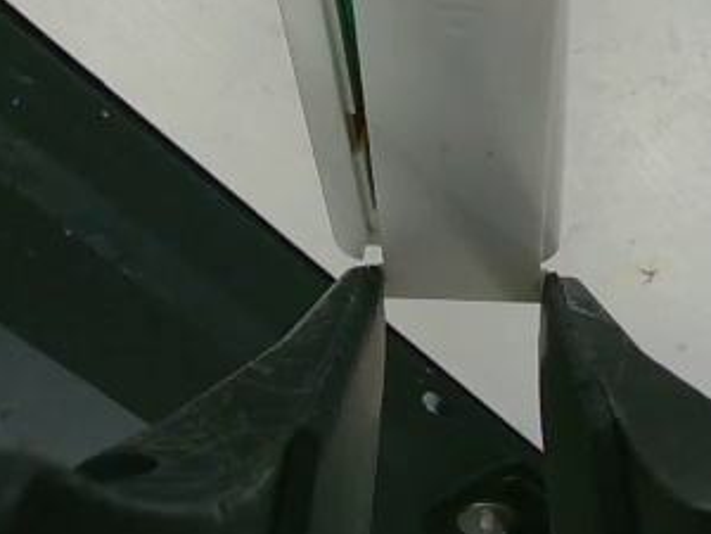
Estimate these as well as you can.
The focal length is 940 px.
Is the distance from the camera to the spot at pixel column 86, row 3 smaller than the distance from the camera to the spot at pixel column 406, row 91?
Answer: no
Tell me how far into the scene the spot at pixel column 323, row 115 sits, measured from the camera. [mm]
Answer: 129
Say how far the spot at pixel column 86, row 3 is from the spot at pixel column 5, row 110. [mm]
Answer: 63
